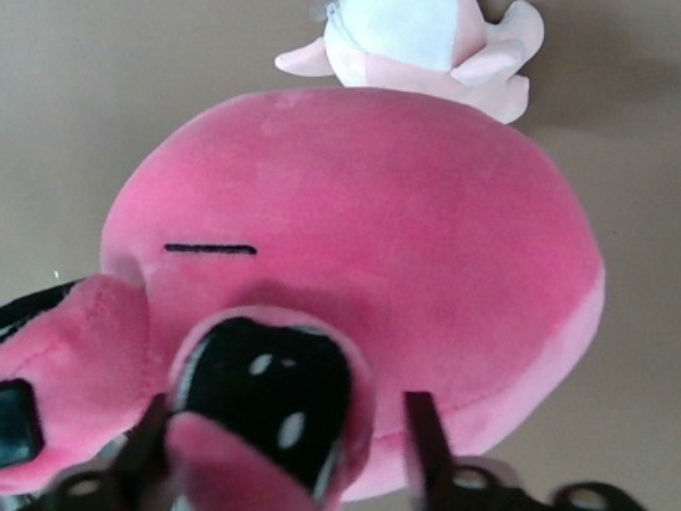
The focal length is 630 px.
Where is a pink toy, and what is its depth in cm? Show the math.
Position in the image: (320, 253)
Endpoints: (132, 177), (403, 482)
Size in pixels = √((403 − 132)² + (482 − 177)²) = 408 px
Real size ≈ 11.5 cm
Distance = focal length × real size ÷ size in pixels = 630 × 11.5 ÷ 408 = 17.8 cm
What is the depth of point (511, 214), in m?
0.176
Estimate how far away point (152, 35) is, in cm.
75.2
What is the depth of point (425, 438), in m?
0.132
